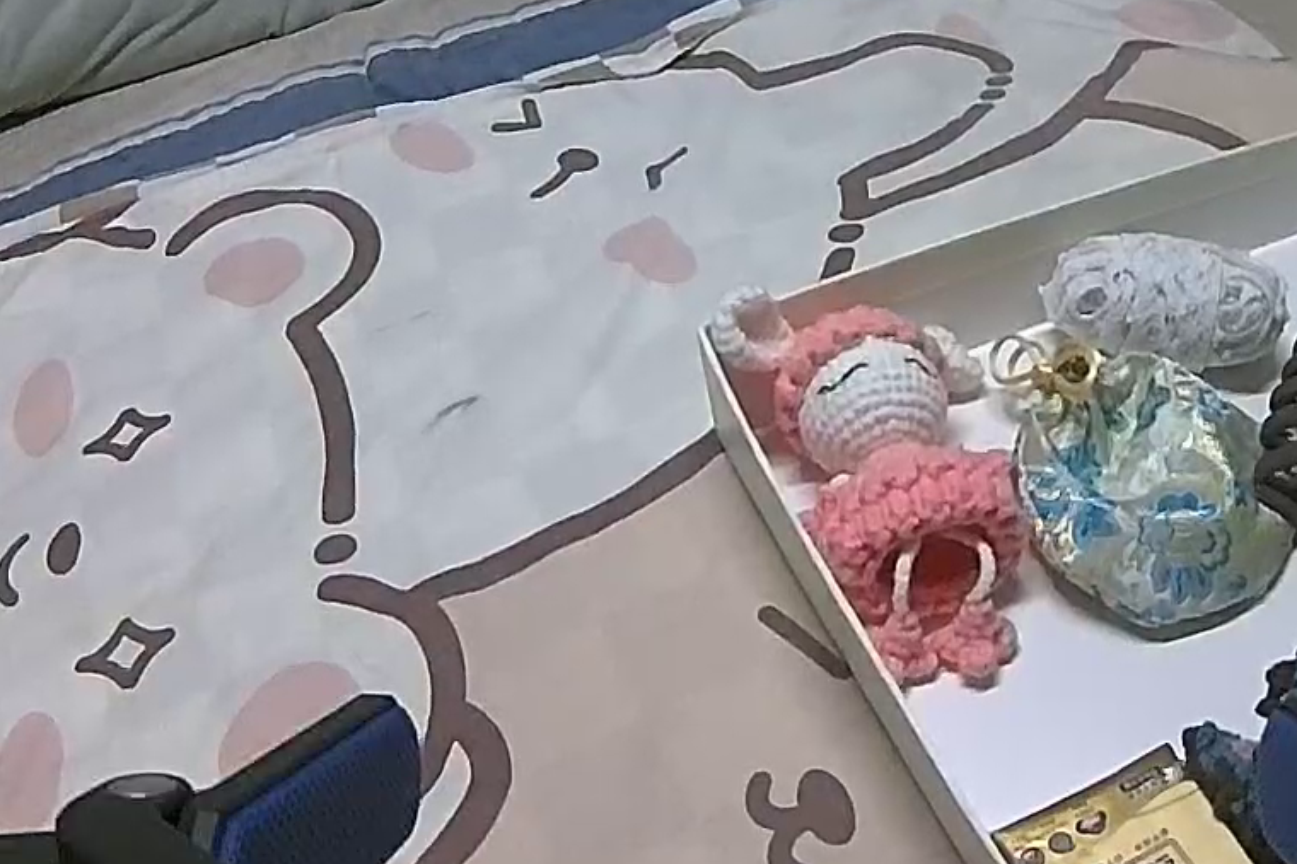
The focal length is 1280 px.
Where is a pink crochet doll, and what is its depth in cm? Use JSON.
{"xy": [912, 518], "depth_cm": 34.8}
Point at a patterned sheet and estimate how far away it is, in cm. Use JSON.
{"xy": [154, 472], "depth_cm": 41.8}
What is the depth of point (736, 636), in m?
0.376
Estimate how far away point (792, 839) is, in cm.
32.6
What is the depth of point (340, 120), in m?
0.551
